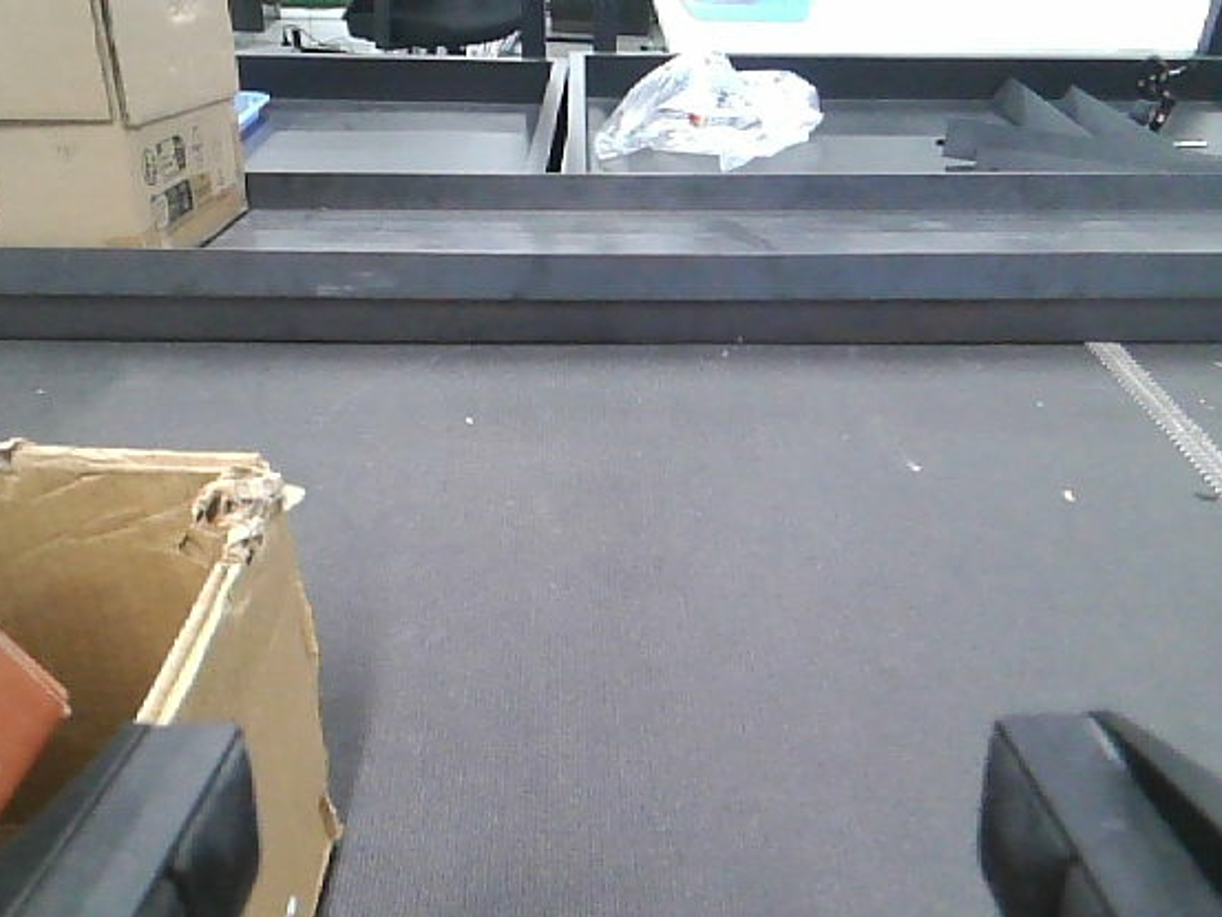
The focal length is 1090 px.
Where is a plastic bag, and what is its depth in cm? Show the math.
Position in the image: (706, 107)
Endpoints: (617, 104), (822, 116)
Span in pixels = sqrt((822 - 617)**2 + (116 - 104)**2) = 205 px
Real span ~ 28.7 cm
Distance from the camera = focal length * real span / span in pixels = 1090 * 28.7 / 205 = 152.6 cm
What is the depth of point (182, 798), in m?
0.093
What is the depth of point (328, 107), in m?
1.590
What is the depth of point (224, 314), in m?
0.852
